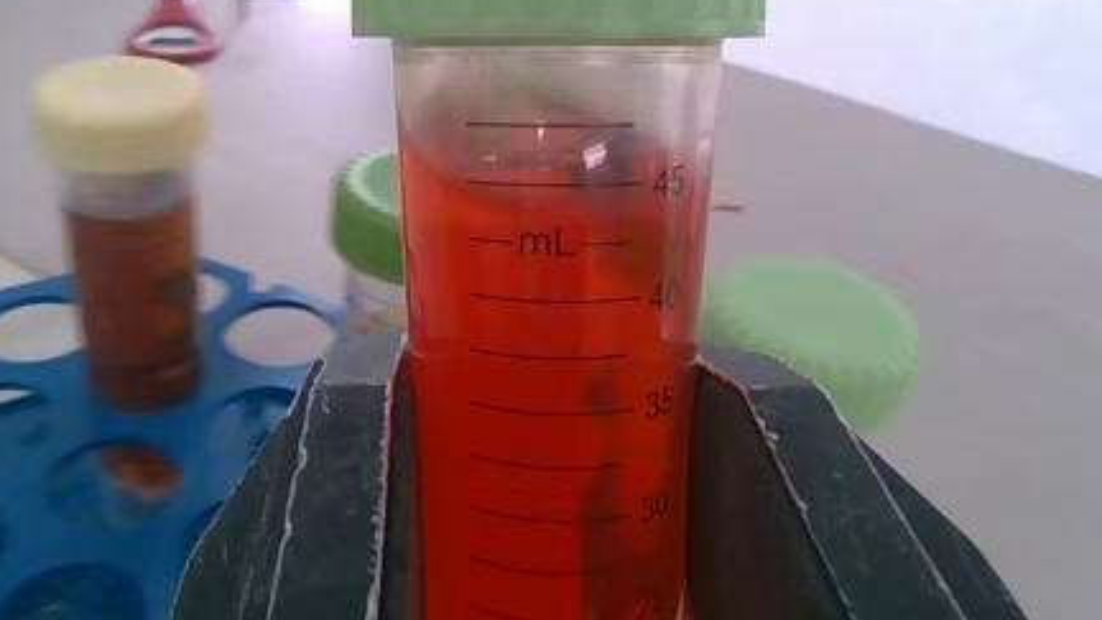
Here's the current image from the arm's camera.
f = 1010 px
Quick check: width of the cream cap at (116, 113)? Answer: Roughly 3.2 cm
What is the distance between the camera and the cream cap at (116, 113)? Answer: Roughly 19.4 cm
